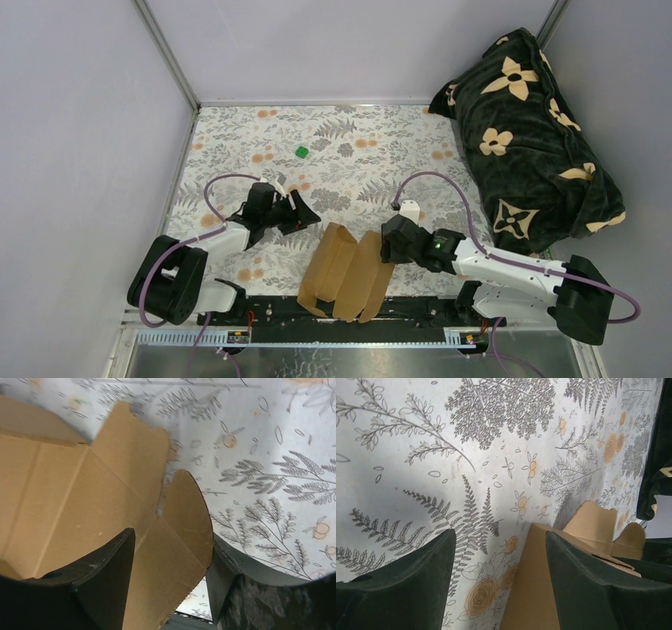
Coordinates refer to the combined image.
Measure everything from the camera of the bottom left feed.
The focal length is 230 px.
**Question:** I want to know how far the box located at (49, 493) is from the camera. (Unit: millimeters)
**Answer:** 215 mm

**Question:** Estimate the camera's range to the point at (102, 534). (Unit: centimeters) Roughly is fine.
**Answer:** 20 cm

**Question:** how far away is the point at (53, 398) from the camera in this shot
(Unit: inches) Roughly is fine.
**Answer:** 8 in

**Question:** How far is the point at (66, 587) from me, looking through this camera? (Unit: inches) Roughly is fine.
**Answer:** 2 in

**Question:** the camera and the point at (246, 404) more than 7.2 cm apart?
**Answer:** yes

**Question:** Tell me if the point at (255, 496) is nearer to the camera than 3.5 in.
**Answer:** no

